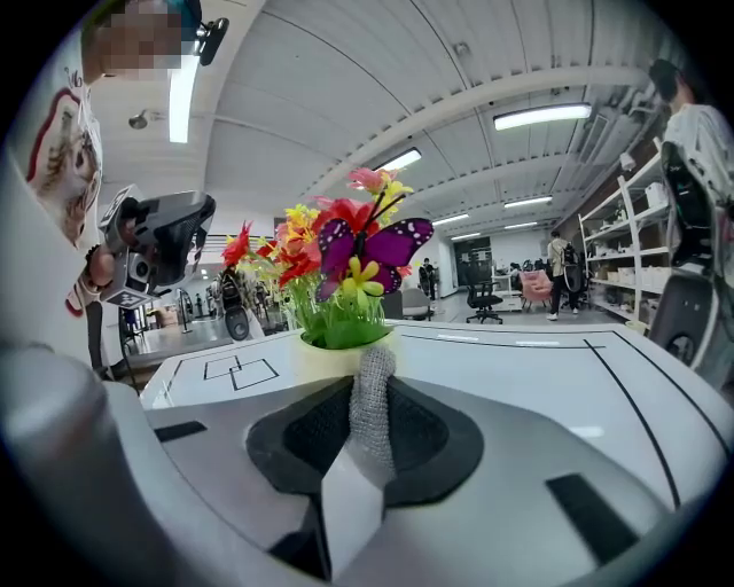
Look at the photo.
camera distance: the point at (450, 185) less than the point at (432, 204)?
Yep
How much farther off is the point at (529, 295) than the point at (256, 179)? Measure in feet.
Around 1.8 feet
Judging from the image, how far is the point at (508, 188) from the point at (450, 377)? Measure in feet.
Around 17.2 feet
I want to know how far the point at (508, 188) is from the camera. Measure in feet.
Around 10.6 feet
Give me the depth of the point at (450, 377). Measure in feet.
Around 0.6 feet
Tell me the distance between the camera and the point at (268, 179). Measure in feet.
Around 8.2 feet
